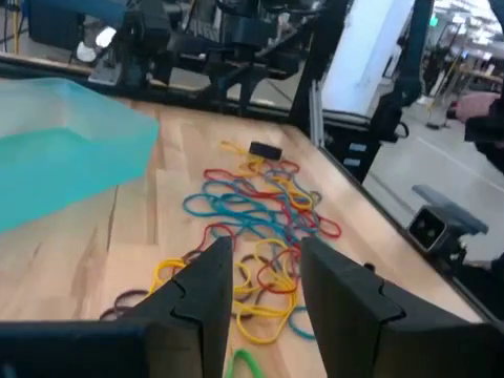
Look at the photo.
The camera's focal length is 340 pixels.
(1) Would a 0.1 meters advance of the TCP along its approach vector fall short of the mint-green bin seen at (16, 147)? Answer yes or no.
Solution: Yes.
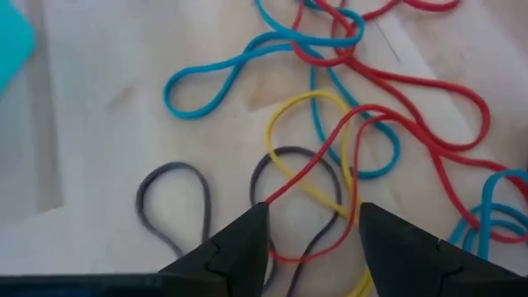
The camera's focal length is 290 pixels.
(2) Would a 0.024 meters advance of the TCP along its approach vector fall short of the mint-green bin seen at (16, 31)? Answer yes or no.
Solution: Yes.
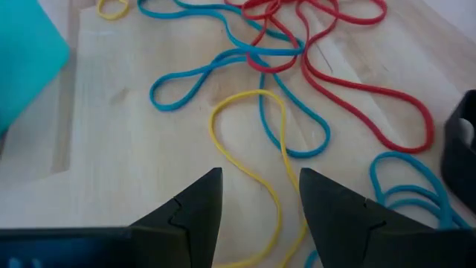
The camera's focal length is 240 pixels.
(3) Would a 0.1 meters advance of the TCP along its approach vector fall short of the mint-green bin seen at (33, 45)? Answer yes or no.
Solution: No.
